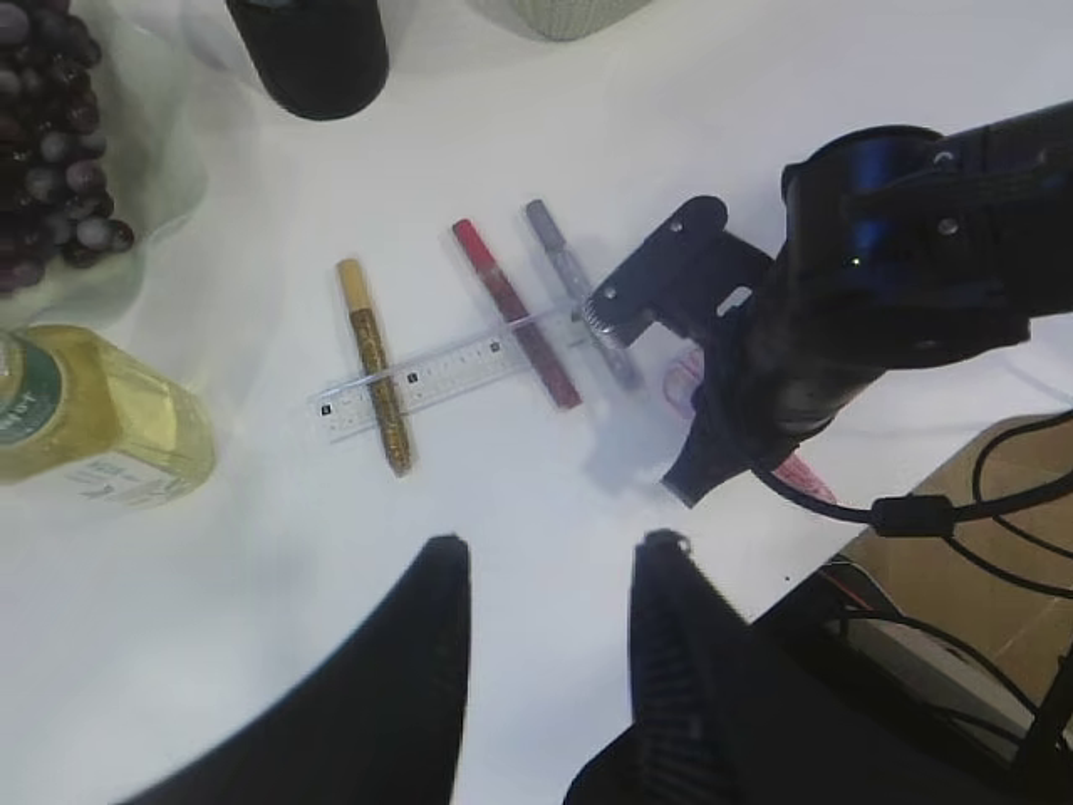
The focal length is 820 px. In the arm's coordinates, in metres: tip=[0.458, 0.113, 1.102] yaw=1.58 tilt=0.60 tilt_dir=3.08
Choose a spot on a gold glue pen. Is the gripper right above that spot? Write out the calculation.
Gold glue pen: at (362, 319)
Going straight down, the gripper lands at: (510, 571)
Gap right in the image: about -0.087 m
Gap up in the image: about 0.139 m
Image right, in the arm's axes = (cos(yaw), sin(yaw)) = (cos(1.58), sin(1.58)) = (-0.009, 1.000)
Image up, in the arm's axes = (-sin(yaw), cos(yaw)) = (-1.000, -0.009)
Move = gap right * image right + gap up * image up = -0.087 * (-0.009, 1.000) + 0.139 * (-1.000, -0.009) = (-0.138, -0.088) m
New position = tip + move = (0.458, 0.113) + (-0.138, -0.088) = (0.320, 0.025) m
Length of the move = sqrt((-0.138)^2 + (-0.088)^2) = 0.164 m
Lined up (within 0.02 m)? 0.164 >= 0.02, so no
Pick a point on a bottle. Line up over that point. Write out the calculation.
Bottle: at (98, 431)
Going straight down, the gripper lands at: (510, 571)
Gap right in the image: about -0.167 m
Gap up in the image: about 0.054 m
Image right, in the arm's axes = (cos(yaw), sin(yaw)) = (cos(1.58), sin(1.58)) = (-0.009, 1.000)
Image up, in the arm's axes = (-sin(yaw), cos(yaw)) = (-1.000, -0.009)
Move = gap right * image right + gap up * image up = -0.167 * (-0.009, 1.000) + 0.054 * (-1.000, -0.009) = (-0.052, -0.167) m
New position = tip + move = (0.458, 0.113) + (-0.052, -0.167) = (0.406, -0.054) m
Length of the move = sqrt((-0.052)^2 + (-0.167)^2) = 0.175 m
Already lined up (within 0.02 m)? 0.175 >= 0.02, so no
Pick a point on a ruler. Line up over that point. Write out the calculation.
Ruler: at (448, 373)
Going straight down, the gripper lands at: (510, 571)
Gap right in the image: about -0.038 m
Gap up in the image: about 0.110 m
Image right, in the arm's axes = (cos(yaw), sin(yaw)) = (cos(1.58), sin(1.58)) = (-0.009, 1.000)
Image up, in the arm's axes = (-sin(yaw), cos(yaw)) = (-1.000, -0.009)
Move = gap right * image right + gap up * image up = -0.038 * (-0.009, 1.000) + 0.110 * (-1.000, -0.009) = (-0.110, -0.039) m
New position = tip + move = (0.458, 0.113) + (-0.110, -0.039) = (0.348, 0.074) m
Length of the move = sqrt((-0.110)^2 + (-0.039)^2) = 0.117 m
Already lined up (within 0.02 m)? 0.117 >= 0.02, so no
